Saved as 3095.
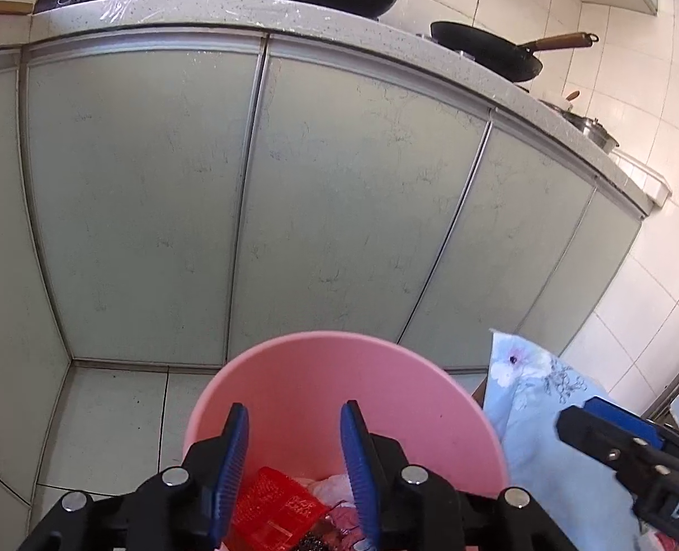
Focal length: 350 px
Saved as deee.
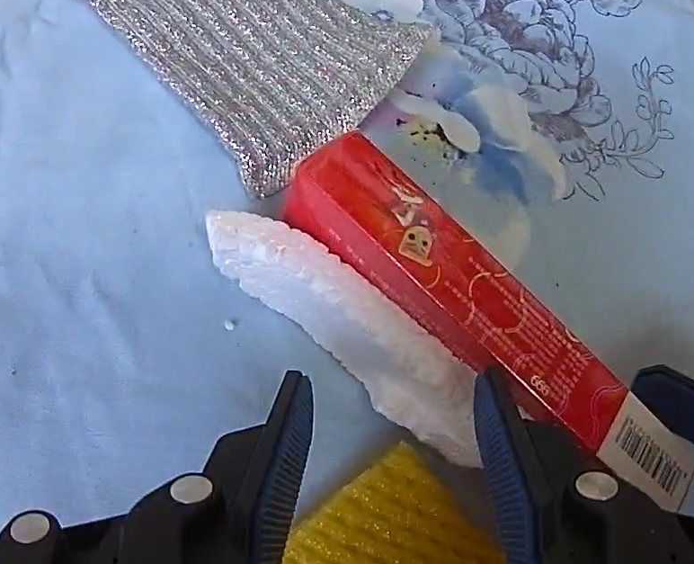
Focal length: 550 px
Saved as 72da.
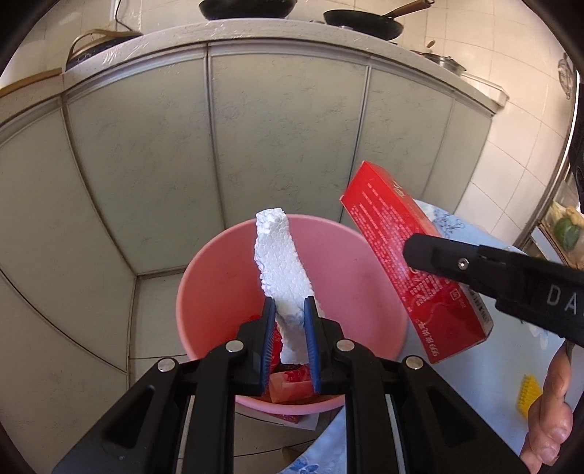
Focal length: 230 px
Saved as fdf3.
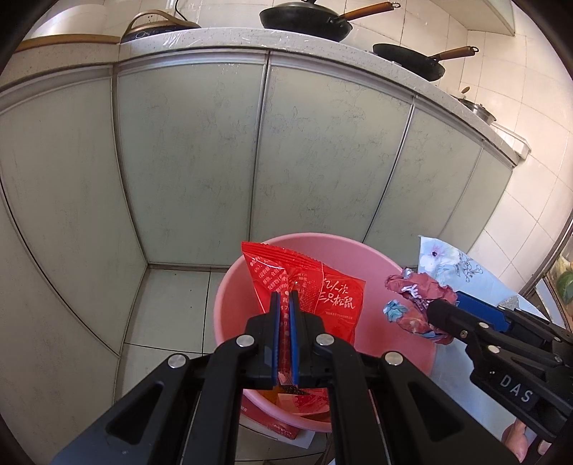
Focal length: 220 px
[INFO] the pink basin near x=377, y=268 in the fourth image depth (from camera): 26.3 cm
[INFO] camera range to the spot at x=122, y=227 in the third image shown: 53.9 cm
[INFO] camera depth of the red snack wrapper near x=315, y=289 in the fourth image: 13.8 cm
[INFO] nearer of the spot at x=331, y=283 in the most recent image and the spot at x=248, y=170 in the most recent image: the spot at x=331, y=283 in the most recent image
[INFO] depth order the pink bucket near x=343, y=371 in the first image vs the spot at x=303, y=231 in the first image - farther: the spot at x=303, y=231 in the first image
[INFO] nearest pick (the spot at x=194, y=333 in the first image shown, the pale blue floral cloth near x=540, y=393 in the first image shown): the pale blue floral cloth near x=540, y=393 in the first image shown
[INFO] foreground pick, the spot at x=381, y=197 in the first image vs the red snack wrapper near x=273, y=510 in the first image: the red snack wrapper near x=273, y=510 in the first image
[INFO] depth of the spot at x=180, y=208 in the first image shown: 50.5 cm
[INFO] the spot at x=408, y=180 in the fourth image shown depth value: 60.4 cm
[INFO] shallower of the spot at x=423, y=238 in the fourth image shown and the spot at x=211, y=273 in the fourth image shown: the spot at x=423, y=238 in the fourth image shown
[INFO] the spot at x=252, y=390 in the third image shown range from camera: 6.4 cm
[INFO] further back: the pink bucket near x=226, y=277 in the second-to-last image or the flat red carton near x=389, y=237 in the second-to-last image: the pink bucket
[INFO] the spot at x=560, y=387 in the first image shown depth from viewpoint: 31.2 cm
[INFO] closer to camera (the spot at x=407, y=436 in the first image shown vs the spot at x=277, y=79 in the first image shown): the spot at x=407, y=436 in the first image shown
